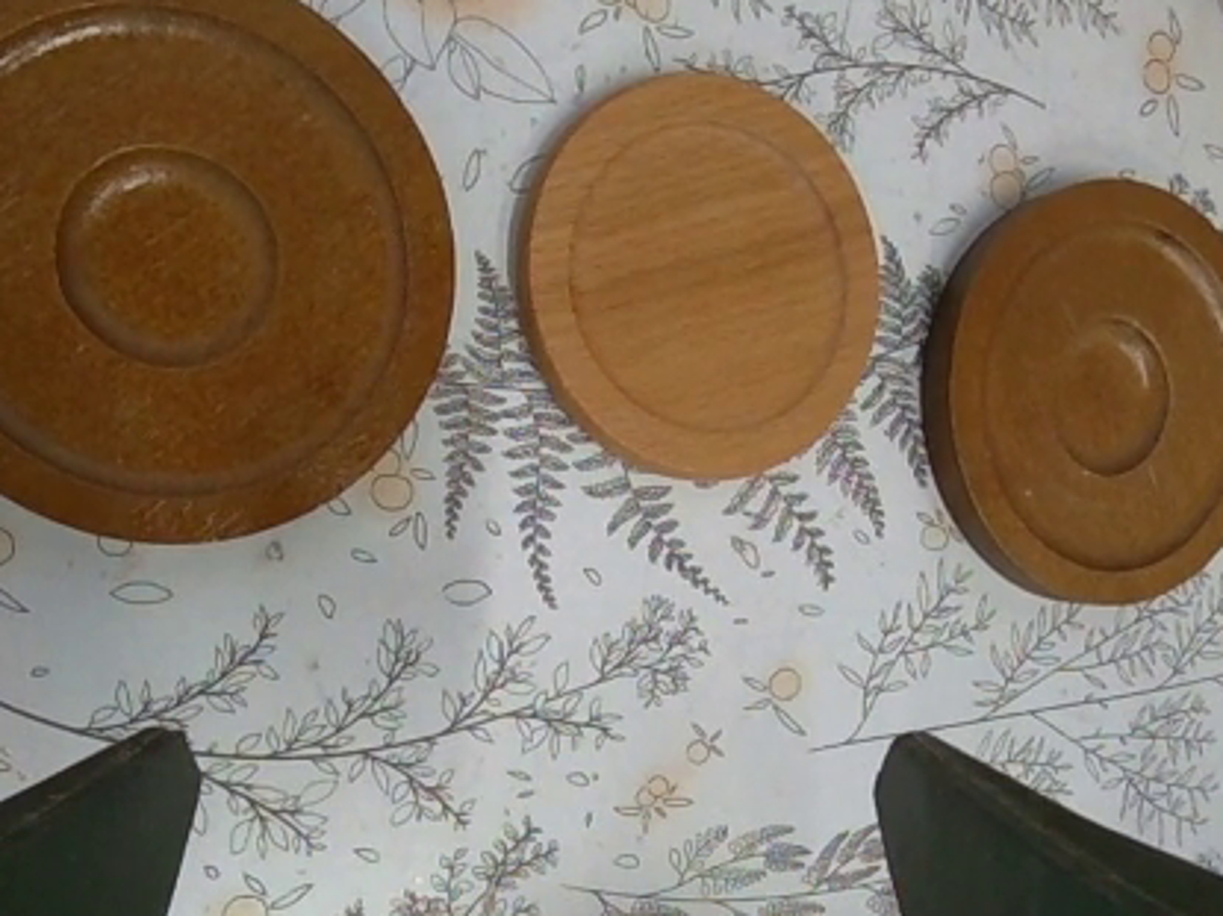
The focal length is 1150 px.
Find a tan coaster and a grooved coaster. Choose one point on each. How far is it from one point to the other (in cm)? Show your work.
Tan coaster: at (702, 240), depth ≈ 25.5 cm
Grooved coaster: at (151, 257), depth ≈ 21.5 cm
Gap in the image plane ≈ 11.0 cm
Depth gap = 25.5 - 21.5 = 4.0 cm
Distance = √(gap in the image plane² + depth gap²) = √(11.0² + 4.0²) = 11.7 cm
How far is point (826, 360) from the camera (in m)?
0.267
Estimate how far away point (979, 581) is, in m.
0.296
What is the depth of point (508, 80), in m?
0.244
